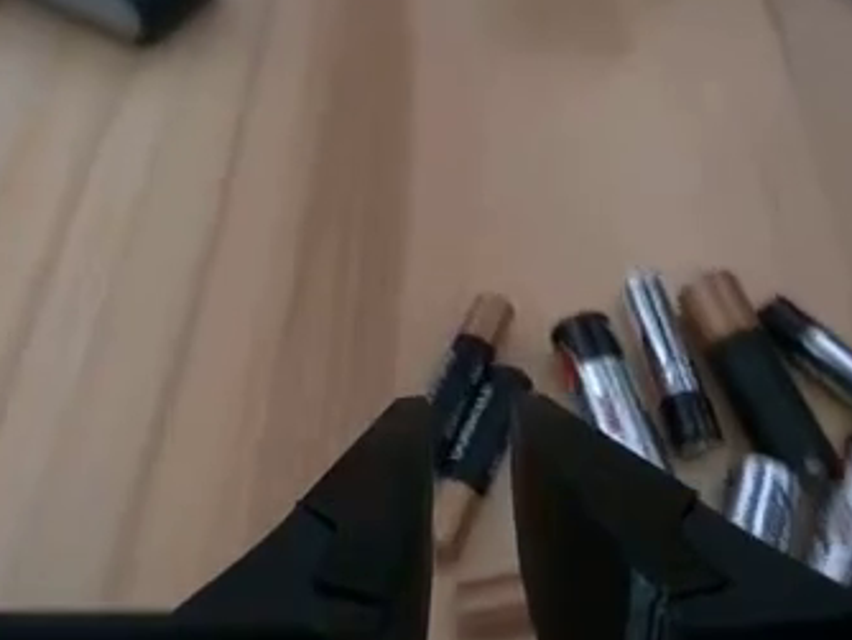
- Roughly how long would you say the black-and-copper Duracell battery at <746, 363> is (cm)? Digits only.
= 5.0
